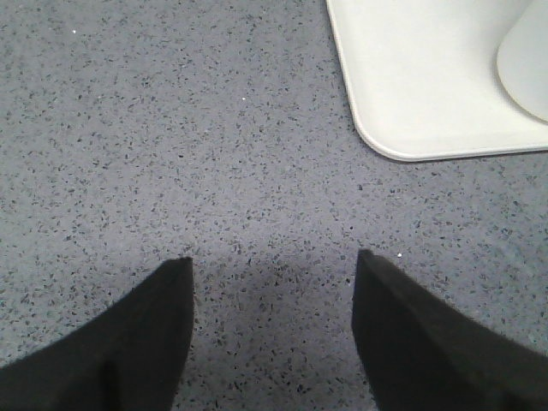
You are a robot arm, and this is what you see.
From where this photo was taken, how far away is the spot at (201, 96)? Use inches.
~11.1 inches

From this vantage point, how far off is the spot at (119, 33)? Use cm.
~30.0 centimetres

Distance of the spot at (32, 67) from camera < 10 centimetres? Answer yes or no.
No

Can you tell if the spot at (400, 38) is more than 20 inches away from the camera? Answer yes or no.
No

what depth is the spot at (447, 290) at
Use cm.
~23.6 centimetres

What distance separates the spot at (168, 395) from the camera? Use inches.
~3.7 inches

